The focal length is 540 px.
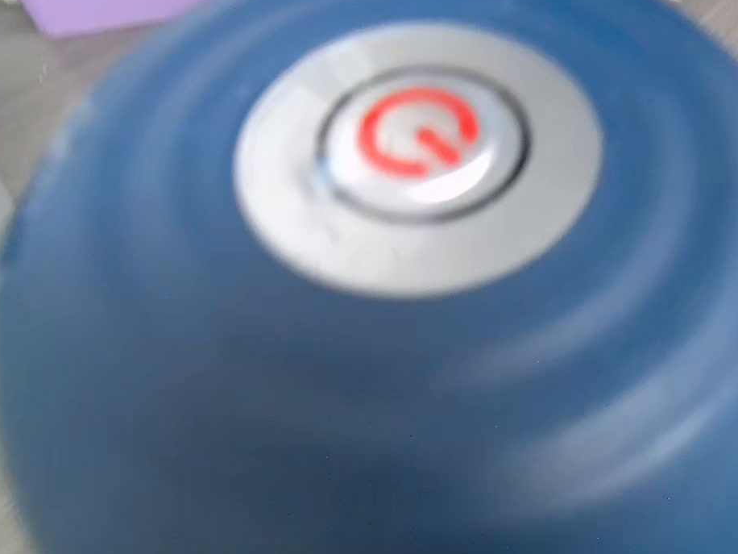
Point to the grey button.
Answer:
(419, 158)

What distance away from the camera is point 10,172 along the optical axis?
233mm

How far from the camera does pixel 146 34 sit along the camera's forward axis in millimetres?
280

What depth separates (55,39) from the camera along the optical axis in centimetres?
28.4

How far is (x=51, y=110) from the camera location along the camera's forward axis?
0.252 meters

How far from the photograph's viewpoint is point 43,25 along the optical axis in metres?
0.283
